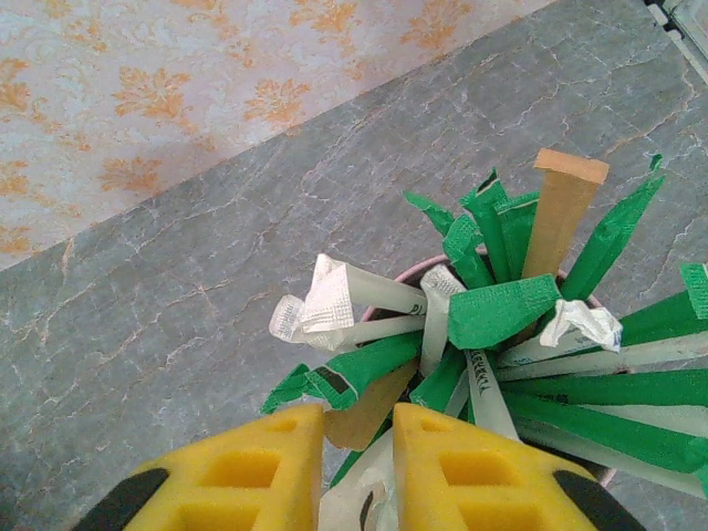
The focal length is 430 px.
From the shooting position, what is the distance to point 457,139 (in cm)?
35.2

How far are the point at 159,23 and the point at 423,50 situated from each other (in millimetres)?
205

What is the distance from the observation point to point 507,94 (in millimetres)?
352

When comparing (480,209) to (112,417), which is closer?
(480,209)

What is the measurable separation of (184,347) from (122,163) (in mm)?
163

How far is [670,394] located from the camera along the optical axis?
12.6 cm

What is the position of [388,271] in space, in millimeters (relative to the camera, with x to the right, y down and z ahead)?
(24, 8, 339)

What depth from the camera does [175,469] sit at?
0.210ft

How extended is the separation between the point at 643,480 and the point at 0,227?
20.99 inches

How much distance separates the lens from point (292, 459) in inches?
2.64

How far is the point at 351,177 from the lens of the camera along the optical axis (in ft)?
1.200

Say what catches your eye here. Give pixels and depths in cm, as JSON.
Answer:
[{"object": "packet", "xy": [356, 503], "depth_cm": 9.9}]

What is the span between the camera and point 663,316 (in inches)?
4.89

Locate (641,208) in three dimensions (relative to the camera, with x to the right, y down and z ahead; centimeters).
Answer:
(7.8, -1.5, 11.9)

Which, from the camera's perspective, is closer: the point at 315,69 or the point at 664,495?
the point at 664,495

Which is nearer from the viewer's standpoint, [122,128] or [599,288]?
[599,288]

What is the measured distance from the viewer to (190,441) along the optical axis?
0.343 meters

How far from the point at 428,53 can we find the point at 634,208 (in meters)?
0.298
